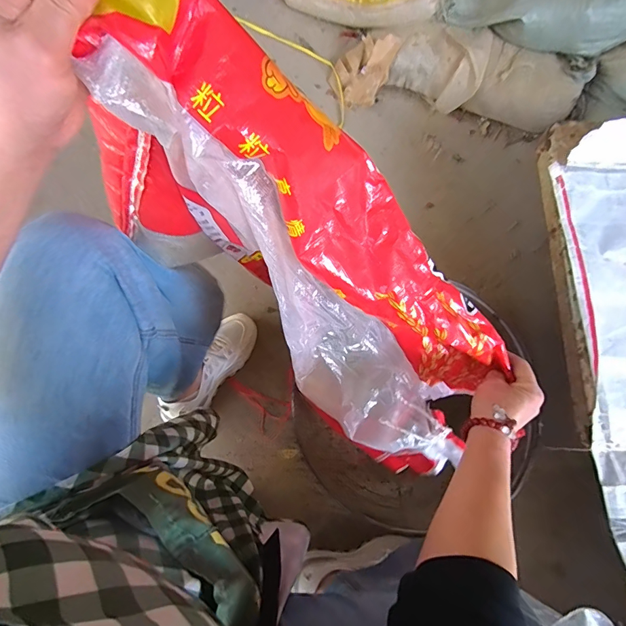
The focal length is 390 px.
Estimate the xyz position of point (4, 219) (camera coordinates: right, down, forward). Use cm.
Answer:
(-19.7, -6.0, 24.9)

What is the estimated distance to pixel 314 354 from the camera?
45.5cm

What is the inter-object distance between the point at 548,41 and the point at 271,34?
65.2 centimetres

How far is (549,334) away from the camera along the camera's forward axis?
79.2cm

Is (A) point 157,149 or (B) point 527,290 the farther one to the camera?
(B) point 527,290

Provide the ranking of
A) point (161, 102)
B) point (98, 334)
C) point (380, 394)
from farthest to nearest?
point (380, 394) → point (98, 334) → point (161, 102)

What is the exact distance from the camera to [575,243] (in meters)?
0.64

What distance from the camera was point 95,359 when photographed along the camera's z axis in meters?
0.36

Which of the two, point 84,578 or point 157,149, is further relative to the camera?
point 157,149

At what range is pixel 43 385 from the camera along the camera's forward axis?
0.34m

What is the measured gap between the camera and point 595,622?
395mm

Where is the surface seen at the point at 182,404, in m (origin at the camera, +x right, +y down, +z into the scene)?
(-0.225, 0.159, 0.672)

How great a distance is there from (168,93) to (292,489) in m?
0.68

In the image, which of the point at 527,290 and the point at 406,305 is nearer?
the point at 406,305

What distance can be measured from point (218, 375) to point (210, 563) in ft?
1.21

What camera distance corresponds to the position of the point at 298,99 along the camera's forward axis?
10.40 inches

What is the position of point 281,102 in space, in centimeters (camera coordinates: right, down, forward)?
(-2.0, -13.6, 25.1)

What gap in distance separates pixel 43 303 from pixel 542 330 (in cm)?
84.4

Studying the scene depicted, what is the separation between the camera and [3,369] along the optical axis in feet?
1.09

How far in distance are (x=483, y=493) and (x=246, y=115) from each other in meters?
0.35

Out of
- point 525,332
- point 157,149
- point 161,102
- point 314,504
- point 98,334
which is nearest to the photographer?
point 161,102

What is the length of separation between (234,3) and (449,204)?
2.589ft

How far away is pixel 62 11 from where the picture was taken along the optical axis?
0.637ft
